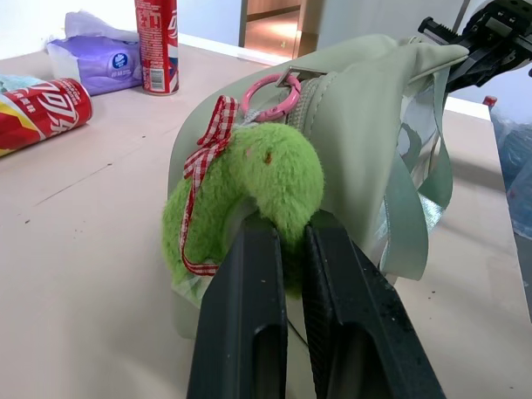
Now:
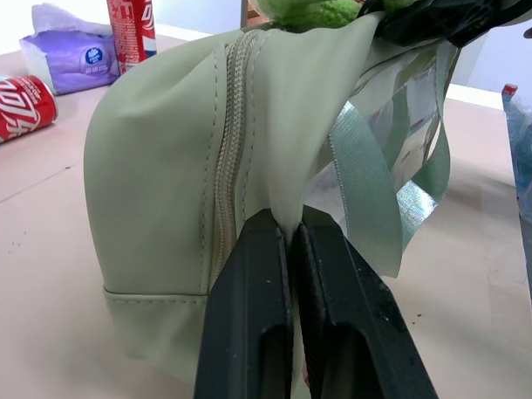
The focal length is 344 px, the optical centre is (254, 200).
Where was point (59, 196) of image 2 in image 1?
[107, 189]
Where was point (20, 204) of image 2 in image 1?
[73, 196]
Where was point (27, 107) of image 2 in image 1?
[68, 108]
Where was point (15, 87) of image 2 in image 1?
[58, 89]
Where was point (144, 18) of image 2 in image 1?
[170, 28]
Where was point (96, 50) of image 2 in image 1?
[122, 55]
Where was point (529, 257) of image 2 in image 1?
[519, 246]
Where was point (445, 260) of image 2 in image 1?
[450, 248]
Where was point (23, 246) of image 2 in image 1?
[86, 232]
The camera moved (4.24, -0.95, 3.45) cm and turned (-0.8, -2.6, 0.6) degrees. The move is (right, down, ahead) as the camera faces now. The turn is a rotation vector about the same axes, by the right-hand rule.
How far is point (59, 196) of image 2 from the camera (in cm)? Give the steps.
Same point in image 1: (107, 189)
Lens distortion: small
With the camera's turn undone = (107, 189) rotated by (0.8, 2.6, -0.6) degrees = (125, 186)
Disparity in x = 125 - 59 = 66 px
Pixels from centre = 125 - 254 = -129 px
Depth = (focal length · move right - pixels from centre · move ahead) / disparity = (344 · 4.24 - (-129) · 3.45) / 66 = (1458.56 - (-445.05)) / 66 = 1903.61 / 66 = 28.8 cm
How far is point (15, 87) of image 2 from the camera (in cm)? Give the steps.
Same point in image 1: (58, 89)
Lens distortion: too large to triangulate
Depth by eye ≈ 32.8 cm
